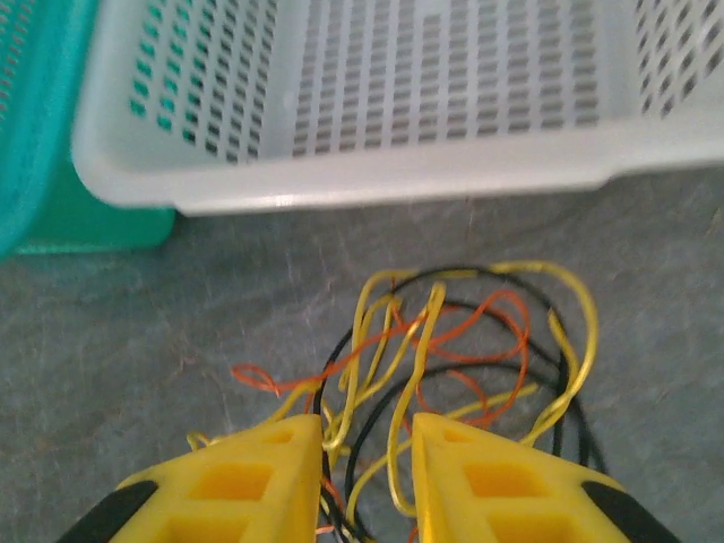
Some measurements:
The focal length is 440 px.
### Relative to the hand, does the teal basket @ <49, 212> fall on the left or right?
left

### Estimate depth: the white basket @ <222, 104>.
approx. 0.244 m

### Please estimate how far the teal basket @ <49, 212> lies ahead of the gripper tips along its pointing axis.
approx. 0.110 m

### Operator question: how far should I jog the arm left/right and up/down to center on the white basket @ <222, 104>?
0.080 m to the left and 0.047 m up

### Which way, up or down in the wrist camera picture, should the jaws move so they point straight at the teal basket @ <49, 212>?
up

